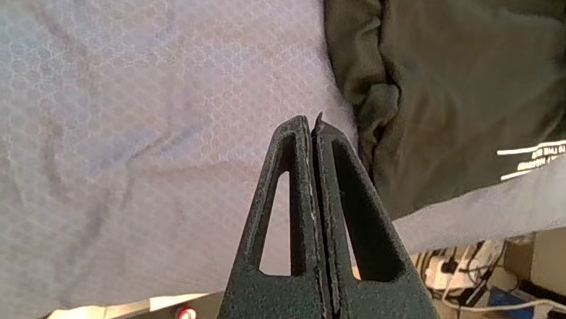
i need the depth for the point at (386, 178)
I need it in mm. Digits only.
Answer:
369
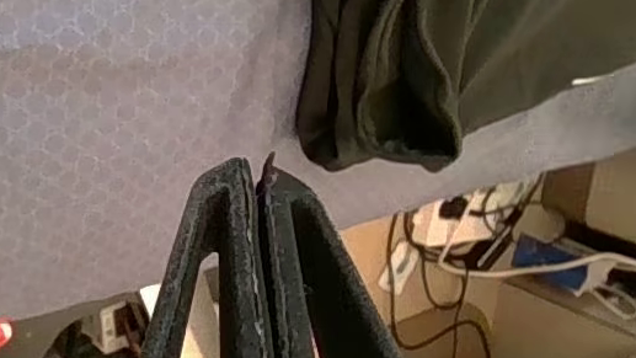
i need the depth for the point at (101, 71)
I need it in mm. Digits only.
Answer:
236
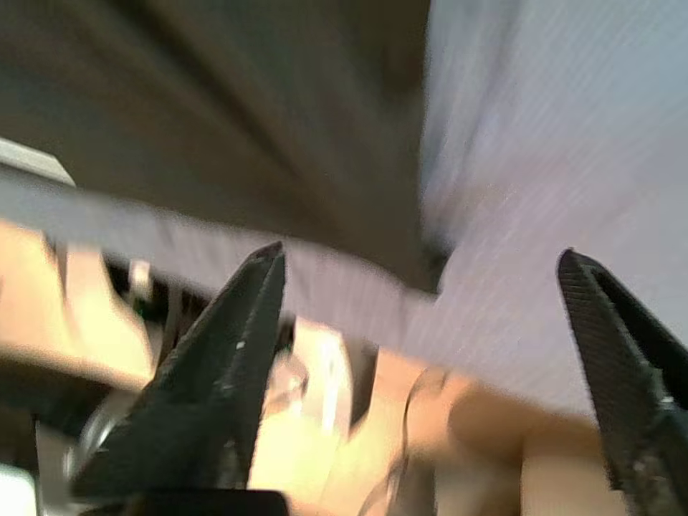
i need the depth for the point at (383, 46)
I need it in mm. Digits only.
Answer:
122
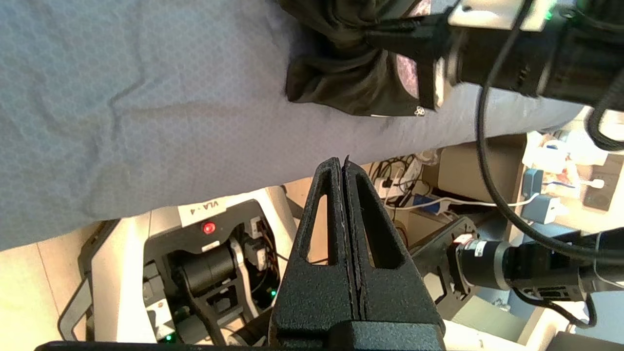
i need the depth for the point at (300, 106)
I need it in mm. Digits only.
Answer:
361
